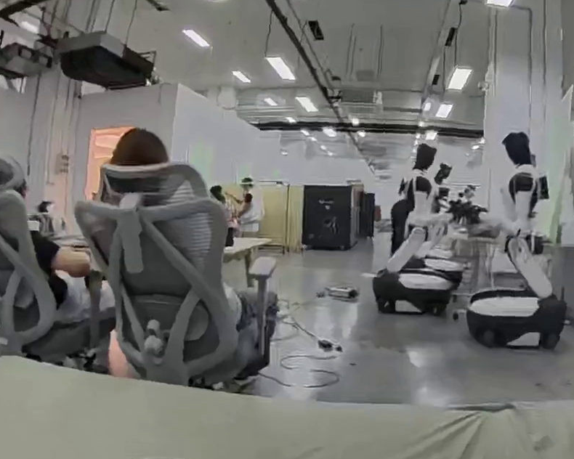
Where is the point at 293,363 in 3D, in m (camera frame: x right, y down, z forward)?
(0.008, 0.799, 2.448)

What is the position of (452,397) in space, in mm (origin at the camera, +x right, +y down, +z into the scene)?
(776, 841, 1809)

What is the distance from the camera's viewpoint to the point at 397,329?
9.996ft

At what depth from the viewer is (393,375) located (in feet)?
7.07

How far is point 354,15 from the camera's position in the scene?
22.534 feet

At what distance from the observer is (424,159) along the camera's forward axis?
3556mm

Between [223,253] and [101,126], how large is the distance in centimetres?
709.5

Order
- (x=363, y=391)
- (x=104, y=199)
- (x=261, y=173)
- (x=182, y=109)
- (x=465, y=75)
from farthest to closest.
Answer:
(x=261, y=173) > (x=182, y=109) > (x=465, y=75) > (x=363, y=391) > (x=104, y=199)

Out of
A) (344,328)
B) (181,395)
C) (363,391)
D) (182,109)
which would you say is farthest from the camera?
(182,109)

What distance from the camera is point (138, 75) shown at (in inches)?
274.43

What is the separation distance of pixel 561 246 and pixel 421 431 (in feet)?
9.07

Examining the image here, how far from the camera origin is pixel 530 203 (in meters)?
2.37

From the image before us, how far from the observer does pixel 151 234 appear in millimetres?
1162

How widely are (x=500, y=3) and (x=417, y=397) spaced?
4290 millimetres

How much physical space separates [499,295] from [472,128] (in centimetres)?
511.2

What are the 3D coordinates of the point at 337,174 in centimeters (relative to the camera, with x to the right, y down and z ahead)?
(92.3, -103.2, 777.8)

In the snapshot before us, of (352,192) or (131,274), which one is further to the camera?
(352,192)

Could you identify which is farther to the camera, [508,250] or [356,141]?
[356,141]

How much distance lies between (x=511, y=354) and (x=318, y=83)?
6464 mm

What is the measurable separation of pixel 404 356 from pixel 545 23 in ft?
17.44

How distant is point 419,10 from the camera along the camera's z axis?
6.28 meters

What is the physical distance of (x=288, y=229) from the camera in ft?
25.19

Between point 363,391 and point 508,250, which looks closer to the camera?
point 363,391
